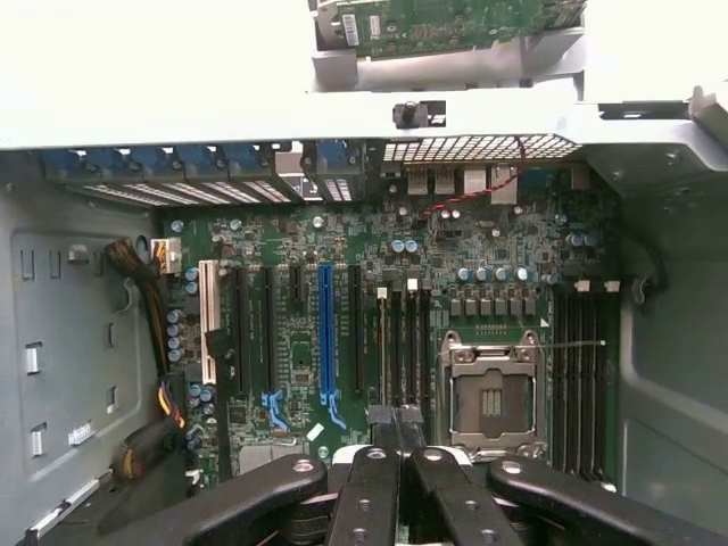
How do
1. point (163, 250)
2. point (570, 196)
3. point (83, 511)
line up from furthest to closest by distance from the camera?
point (570, 196), point (163, 250), point (83, 511)

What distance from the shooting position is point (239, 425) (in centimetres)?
32.5

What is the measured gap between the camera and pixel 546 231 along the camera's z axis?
316mm

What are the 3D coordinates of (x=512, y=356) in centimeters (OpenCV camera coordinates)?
(10.6, 5.5, 31.7)

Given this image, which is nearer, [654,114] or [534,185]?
[654,114]

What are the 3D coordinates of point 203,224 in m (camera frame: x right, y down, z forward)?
(-0.114, -0.038, 0.318)

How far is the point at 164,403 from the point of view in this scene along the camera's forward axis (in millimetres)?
290

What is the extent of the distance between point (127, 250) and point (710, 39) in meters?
0.424

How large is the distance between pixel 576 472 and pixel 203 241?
12.36 inches

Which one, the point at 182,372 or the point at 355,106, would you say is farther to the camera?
the point at 182,372

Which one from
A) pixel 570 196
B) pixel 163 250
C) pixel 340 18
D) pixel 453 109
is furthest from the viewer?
pixel 570 196

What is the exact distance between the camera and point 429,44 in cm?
29.8

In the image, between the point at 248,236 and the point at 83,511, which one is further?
the point at 248,236

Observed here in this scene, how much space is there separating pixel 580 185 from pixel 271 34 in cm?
24.1

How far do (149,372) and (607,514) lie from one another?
300mm

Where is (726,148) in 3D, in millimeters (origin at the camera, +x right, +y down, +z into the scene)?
(147, -53, 179)

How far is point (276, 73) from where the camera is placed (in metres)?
0.324

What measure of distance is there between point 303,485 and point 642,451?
0.293 m

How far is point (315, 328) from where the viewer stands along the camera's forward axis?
321 mm

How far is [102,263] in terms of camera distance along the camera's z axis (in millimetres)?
259

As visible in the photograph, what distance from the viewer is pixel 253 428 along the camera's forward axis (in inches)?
12.78

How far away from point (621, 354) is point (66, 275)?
35.3 centimetres

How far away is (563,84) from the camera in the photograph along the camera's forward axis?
1.074ft
